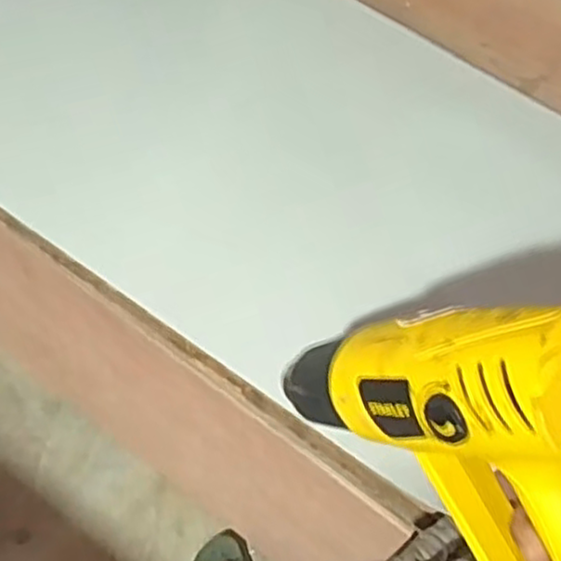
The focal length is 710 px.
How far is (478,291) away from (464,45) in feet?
0.88

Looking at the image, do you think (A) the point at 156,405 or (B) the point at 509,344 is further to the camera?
(A) the point at 156,405

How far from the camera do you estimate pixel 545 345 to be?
29.6 centimetres

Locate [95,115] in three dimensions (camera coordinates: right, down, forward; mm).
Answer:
(-176, -158, 705)

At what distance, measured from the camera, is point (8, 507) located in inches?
53.21

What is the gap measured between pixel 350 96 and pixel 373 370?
389 millimetres

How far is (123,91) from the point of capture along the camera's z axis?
71.2 cm

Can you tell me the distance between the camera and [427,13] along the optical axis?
28.27 inches

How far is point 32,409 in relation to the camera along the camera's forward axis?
1.39 meters

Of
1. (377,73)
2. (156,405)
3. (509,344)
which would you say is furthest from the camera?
(156,405)

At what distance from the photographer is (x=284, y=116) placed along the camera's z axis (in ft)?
2.34

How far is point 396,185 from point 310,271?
0.400 feet

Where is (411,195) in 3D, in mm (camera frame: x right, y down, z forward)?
(131, -83, 700)

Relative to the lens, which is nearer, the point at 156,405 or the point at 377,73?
the point at 377,73

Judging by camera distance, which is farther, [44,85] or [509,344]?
[44,85]

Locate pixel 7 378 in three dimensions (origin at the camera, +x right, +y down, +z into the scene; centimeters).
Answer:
(-52.9, 19.3, 142.4)

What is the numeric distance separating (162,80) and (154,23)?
57 mm

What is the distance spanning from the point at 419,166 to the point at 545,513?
421 millimetres

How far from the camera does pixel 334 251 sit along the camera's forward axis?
724mm

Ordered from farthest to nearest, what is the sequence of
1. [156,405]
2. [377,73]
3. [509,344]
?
[156,405], [377,73], [509,344]

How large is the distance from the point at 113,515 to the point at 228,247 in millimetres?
792

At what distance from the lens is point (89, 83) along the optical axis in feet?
2.33

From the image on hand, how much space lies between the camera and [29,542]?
133.7 centimetres
